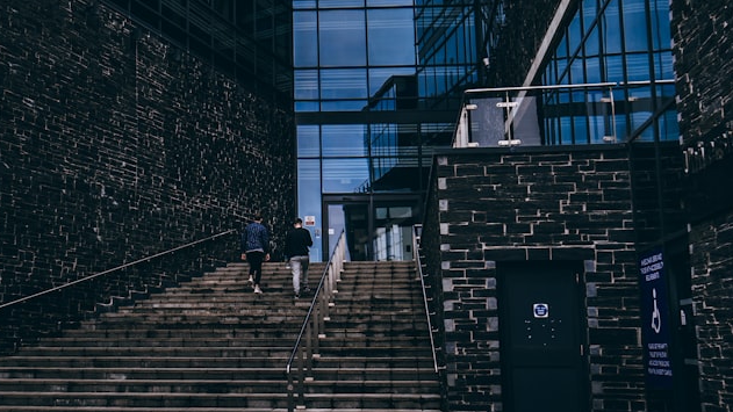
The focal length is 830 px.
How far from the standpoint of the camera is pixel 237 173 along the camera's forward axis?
72.6ft

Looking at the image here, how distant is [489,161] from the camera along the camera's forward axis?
36.0 feet

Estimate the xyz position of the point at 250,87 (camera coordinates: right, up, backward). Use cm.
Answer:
(-325, 331, -2326)

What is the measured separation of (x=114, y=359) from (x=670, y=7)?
9419 mm

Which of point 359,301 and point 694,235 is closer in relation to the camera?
point 694,235

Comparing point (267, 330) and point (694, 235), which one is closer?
point (694, 235)

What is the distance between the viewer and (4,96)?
1442 centimetres

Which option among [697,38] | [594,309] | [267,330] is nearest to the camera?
[697,38]

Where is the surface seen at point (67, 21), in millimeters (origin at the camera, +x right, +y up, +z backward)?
(-5803, 3590, -16167)

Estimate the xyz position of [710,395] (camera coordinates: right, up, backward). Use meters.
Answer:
(3.36, -1.85, -8.17)

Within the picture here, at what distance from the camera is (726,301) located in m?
7.76

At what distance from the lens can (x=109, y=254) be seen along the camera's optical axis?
666 inches

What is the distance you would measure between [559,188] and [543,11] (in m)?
5.72

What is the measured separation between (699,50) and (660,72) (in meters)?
2.16

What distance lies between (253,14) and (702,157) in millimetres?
18032

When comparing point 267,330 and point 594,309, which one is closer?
point 594,309

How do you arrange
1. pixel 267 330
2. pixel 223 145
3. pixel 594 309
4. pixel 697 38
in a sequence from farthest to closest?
pixel 223 145 > pixel 267 330 > pixel 594 309 > pixel 697 38

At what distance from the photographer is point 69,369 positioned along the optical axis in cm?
1278

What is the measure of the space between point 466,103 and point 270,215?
1303cm

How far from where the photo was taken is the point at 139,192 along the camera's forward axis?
709 inches

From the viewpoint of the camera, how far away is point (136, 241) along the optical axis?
17.7 m

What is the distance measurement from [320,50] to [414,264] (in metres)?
10.5

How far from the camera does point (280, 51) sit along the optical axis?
2545 cm
